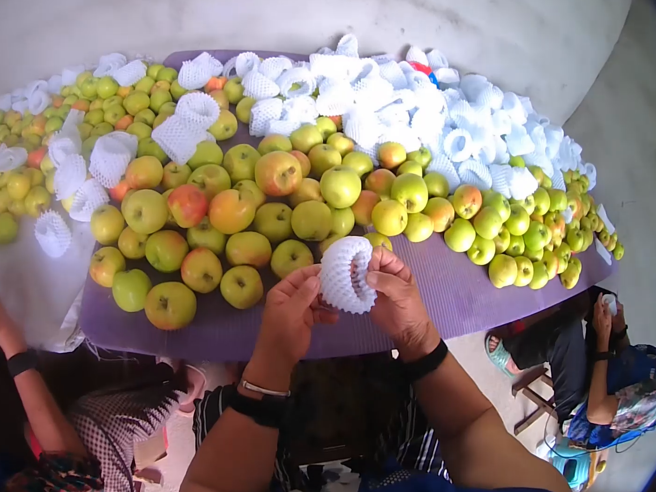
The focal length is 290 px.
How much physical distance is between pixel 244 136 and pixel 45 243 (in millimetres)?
468

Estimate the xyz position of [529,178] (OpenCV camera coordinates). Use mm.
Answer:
(454, -140, 504)

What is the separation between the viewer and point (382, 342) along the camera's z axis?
43.9 cm

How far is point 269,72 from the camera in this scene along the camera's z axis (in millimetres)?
553

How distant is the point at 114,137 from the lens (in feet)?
1.232

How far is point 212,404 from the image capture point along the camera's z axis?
325 millimetres

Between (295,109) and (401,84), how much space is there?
0.998ft

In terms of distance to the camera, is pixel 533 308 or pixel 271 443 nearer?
pixel 271 443

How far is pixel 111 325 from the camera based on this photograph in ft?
1.085

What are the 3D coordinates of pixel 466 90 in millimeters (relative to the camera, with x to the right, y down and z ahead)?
(469, -486, 746)

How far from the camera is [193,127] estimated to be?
41.8cm

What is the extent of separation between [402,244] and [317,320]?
25.2 centimetres

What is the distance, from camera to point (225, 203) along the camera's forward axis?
381 millimetres

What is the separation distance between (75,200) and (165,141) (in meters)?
0.214

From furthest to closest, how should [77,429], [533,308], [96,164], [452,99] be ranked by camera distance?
[452,99]
[533,308]
[96,164]
[77,429]

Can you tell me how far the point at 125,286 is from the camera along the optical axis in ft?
1.067

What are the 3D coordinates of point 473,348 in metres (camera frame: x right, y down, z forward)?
(0.570, 0.386, 0.943)

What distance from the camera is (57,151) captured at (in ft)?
1.064

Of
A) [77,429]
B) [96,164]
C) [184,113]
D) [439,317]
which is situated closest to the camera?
[77,429]

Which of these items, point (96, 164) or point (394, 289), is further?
point (96, 164)

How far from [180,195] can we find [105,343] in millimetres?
254

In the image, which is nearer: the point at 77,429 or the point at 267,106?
the point at 77,429

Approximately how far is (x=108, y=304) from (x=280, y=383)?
30.2cm
